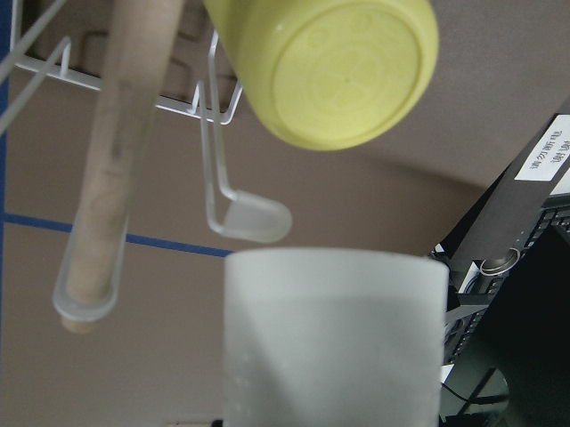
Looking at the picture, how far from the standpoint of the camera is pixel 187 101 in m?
0.282

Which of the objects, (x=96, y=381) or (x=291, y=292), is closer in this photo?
(x=291, y=292)

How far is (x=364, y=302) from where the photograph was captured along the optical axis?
114mm

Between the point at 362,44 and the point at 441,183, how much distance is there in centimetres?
29.6

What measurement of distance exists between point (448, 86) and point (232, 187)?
0.185 meters

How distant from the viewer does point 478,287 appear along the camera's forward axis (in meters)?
0.672

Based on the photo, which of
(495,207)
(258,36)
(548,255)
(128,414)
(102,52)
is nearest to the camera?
(258,36)

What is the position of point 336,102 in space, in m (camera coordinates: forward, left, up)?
(0.121, -0.015, 0.032)

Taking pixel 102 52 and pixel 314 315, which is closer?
pixel 314 315

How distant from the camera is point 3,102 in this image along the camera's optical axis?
260 mm

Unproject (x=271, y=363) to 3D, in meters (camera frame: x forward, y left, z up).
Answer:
(0.126, 0.005, -0.046)

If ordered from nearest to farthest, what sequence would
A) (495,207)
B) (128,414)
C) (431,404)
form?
(431,404) < (495,207) < (128,414)

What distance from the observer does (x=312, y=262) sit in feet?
0.378

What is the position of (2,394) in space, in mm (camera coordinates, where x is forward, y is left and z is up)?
(476, 330, -213)

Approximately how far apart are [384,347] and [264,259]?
0.042 meters

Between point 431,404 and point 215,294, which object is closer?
point 431,404

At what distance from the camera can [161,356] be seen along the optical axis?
0.483 m

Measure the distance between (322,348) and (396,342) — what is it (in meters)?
0.021

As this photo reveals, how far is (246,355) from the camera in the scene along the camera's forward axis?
0.128 metres

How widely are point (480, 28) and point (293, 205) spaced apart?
194 millimetres

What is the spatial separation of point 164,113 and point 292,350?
0.213 meters

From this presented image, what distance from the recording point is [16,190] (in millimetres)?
304

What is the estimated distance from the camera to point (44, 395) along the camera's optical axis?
494mm
